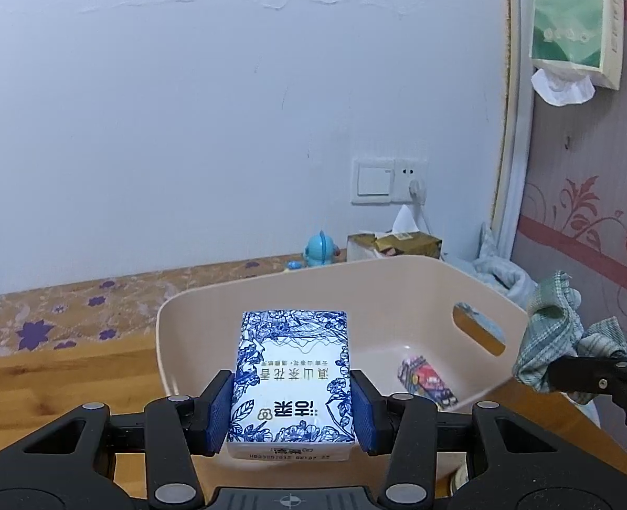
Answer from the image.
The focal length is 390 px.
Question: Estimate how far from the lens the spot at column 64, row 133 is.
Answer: 499 mm

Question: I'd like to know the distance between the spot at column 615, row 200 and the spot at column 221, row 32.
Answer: 767 mm

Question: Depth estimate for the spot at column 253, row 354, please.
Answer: 145 mm

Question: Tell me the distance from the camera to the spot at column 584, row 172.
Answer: 653 mm

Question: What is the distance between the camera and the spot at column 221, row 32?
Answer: 537 mm

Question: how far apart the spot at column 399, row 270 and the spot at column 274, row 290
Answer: 144 mm

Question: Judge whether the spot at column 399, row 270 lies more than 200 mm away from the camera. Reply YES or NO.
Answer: YES

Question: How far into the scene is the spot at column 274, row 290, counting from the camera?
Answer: 369 mm

